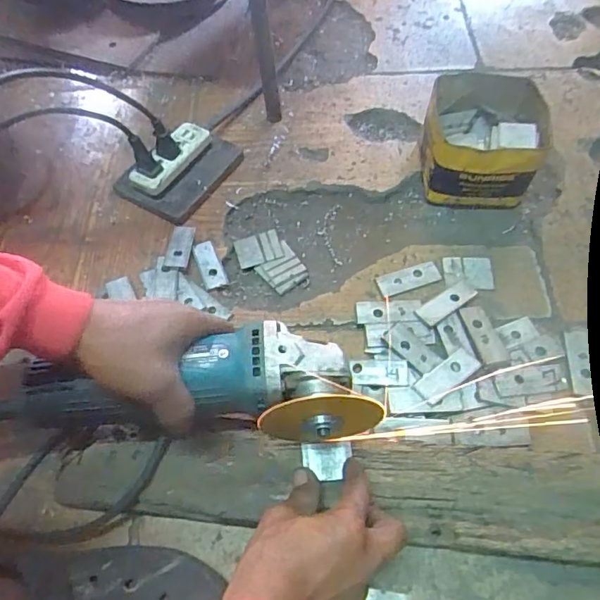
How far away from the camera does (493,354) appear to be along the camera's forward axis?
0.484m

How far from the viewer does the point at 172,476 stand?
41.2cm

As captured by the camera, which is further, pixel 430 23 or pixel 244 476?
pixel 430 23

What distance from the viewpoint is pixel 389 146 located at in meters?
0.644

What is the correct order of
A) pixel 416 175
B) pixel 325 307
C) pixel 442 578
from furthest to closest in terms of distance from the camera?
pixel 416 175 > pixel 325 307 > pixel 442 578

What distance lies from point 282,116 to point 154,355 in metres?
0.437

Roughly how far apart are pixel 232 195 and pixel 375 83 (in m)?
0.274

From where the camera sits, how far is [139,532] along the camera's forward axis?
16.57 inches

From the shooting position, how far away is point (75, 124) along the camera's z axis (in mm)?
681

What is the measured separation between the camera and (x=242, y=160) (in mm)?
628

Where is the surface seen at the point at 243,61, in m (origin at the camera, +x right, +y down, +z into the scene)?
(-0.082, -0.346, 0.744)

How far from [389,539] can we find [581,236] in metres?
0.410

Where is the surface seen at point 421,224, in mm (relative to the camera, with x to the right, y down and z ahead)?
(141, -88, 592)

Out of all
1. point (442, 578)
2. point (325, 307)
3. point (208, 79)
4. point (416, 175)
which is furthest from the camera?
point (208, 79)

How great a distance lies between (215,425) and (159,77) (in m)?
0.541

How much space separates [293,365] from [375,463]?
0.371 feet

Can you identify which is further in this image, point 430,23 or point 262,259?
point 430,23

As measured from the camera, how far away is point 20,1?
787 millimetres

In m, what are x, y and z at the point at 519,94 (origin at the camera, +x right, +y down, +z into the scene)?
(0.255, -0.239, 0.595)

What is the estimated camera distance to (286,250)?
1.869ft

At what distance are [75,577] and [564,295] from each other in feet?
1.657

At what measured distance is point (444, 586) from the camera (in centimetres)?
39.7
